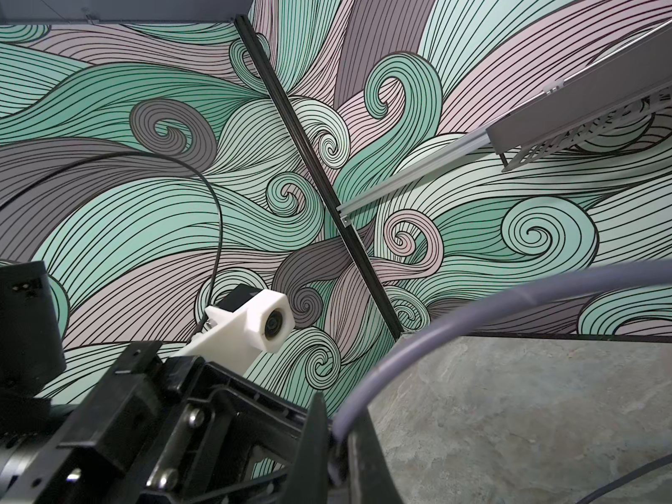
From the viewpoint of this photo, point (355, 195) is 29.0 inches away.
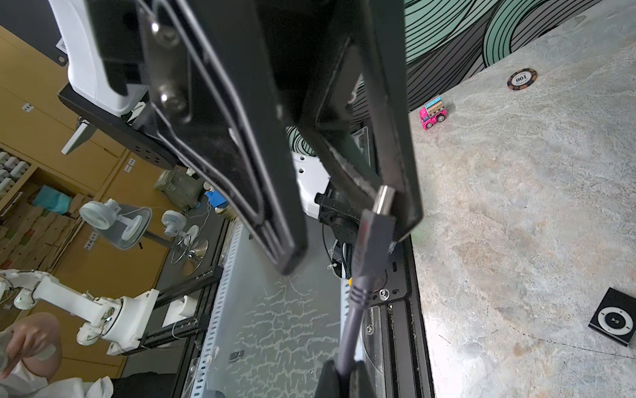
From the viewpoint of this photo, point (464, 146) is 17.7 inches away.
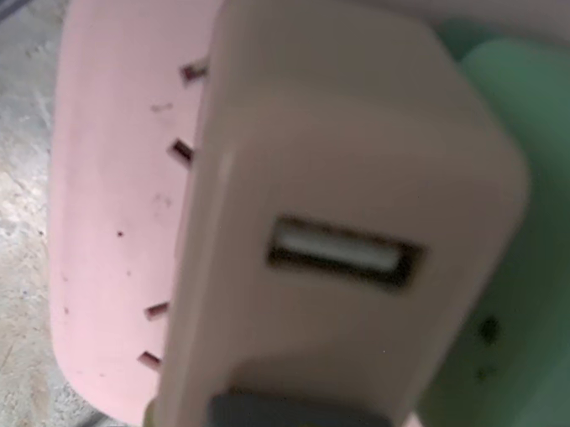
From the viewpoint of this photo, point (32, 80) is 4.3 inches away.
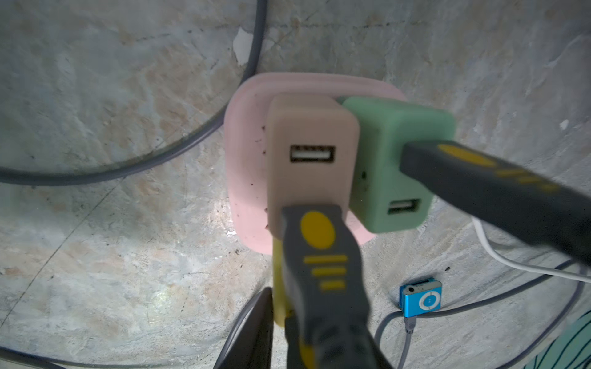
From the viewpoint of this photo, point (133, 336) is 6.9 inches away.
